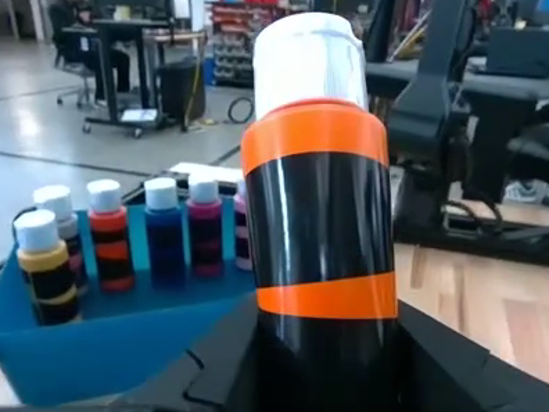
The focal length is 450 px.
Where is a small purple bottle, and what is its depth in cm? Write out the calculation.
Position in the image: (203, 204)
Endpoints: (203, 175), (207, 274)
Size in pixels = √((207 - 203)² + (274 - 175)²) = 99 px
Actual size ≈ 9.9 cm
Depth = focal length · actual size / size in pixels = 450 · 9.9 / 99 = 45.0 cm
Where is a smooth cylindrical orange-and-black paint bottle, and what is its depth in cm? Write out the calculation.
Position in the image: (314, 142)
Endpoints: (252, 252), (391, 245)
Size in pixels = √((391 - 252)² + (252 - 245)²) = 139 px
Actual size ≈ 2.8 cm
Depth = focal length · actual size / size in pixels = 450 · 2.8 / 139 = 9.1 cm
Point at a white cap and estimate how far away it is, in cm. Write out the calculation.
Position in the image: (308, 46)
Endpoints: (254, 68), (363, 58)
Size in pixels = √((363 - 254)² + (68 - 58)²) = 109 px
Actual size ≈ 2.5 cm
Depth = focal length · actual size / size in pixels = 450 · 2.5 / 109 = 10.3 cm
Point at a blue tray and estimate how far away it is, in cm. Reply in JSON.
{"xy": [71, 362], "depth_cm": 28.4}
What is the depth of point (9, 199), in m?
2.71
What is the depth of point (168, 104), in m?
4.26
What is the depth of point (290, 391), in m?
0.08
